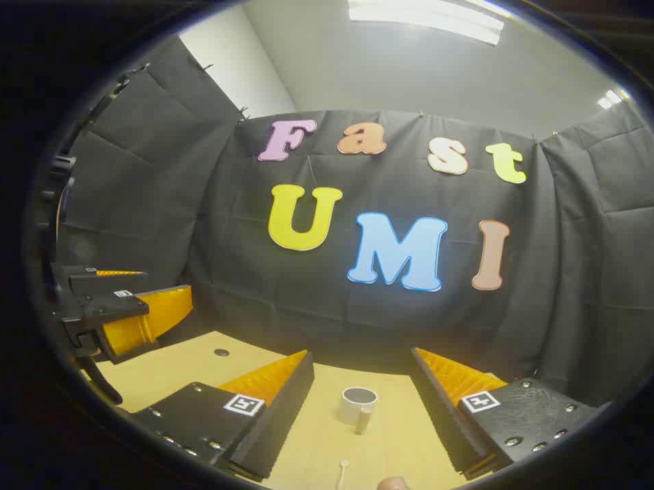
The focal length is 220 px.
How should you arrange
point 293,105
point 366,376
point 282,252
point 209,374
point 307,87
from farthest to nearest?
1. point 293,105
2. point 307,87
3. point 282,252
4. point 366,376
5. point 209,374

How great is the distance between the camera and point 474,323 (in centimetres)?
63.9

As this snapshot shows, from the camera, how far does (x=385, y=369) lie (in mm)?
705

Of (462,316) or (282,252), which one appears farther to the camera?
(282,252)

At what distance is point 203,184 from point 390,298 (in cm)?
115.9

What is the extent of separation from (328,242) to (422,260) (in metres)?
0.379

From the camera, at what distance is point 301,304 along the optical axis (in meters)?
0.857

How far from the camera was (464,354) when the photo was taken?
624 mm

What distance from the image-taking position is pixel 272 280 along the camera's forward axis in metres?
0.912

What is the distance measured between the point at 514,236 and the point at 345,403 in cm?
90.2

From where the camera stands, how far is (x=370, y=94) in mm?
1623

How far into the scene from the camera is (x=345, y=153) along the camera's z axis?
3.237ft

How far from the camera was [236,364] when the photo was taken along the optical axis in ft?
1.758

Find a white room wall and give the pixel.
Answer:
[231, 68]

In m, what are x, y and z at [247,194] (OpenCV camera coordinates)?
(-0.417, -0.290, 1.060)

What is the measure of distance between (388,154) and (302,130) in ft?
1.809

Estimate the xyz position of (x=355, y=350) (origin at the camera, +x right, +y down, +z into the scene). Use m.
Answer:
(0.098, 0.465, 0.756)

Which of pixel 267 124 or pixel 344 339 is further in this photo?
pixel 267 124
